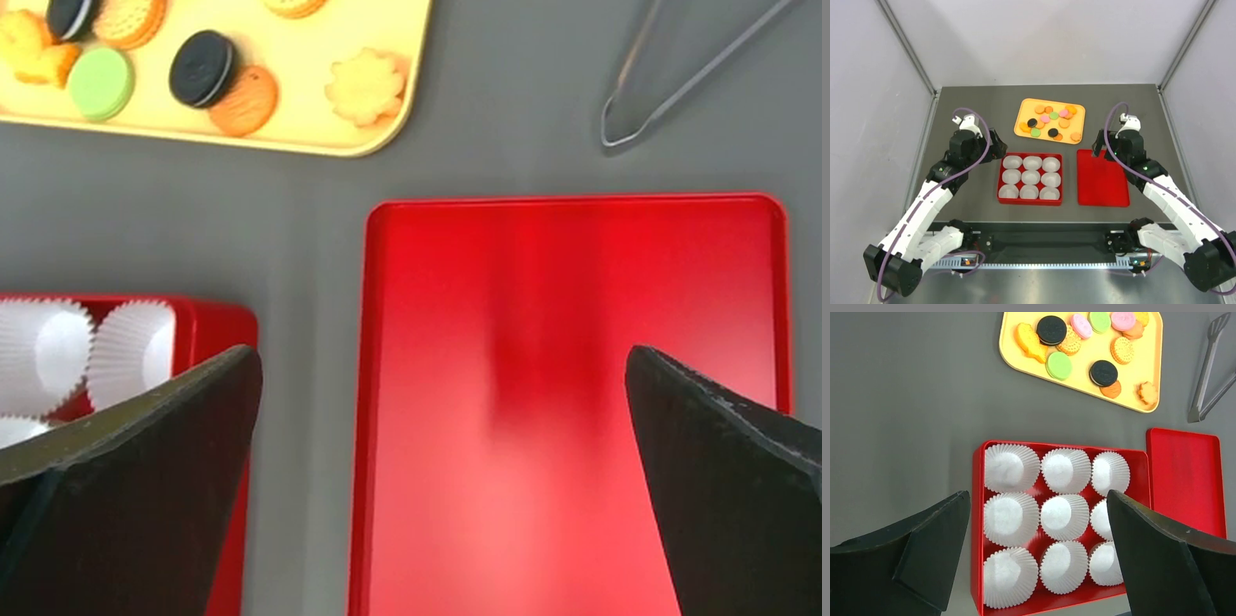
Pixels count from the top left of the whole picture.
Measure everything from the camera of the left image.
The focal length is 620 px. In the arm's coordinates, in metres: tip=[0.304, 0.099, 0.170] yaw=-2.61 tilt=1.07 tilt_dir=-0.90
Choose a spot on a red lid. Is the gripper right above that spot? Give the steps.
Red lid: at (583, 364)
Spot straight below the gripper: (524, 374)
Gap right in the picture ≈ 0.028 m
Gap up in the picture ≈ 0.004 m
Picture right, in the arm's axes = (cos(yaw), sin(yaw)) = (cos(-2.61), sin(-2.61)) = (-0.862, -0.507)
Picture up, in the arm's axes = (-sin(yaw), cos(yaw)) = (0.507, -0.862)
Move = gap right × picture right + gap up × picture up = 0.028 × (-0.862, -0.507) + 0.004 × (0.507, -0.862) = (-0.022, -0.018) m
New position = tip + move = (0.304, 0.099) + (-0.022, -0.018) = (0.282, 0.081) m
Distance to move = √((-0.022)² + (-0.018)²) = 0.028 m
Lined up (within 0.02 m)? 0.028 ≥ 0.02, so no
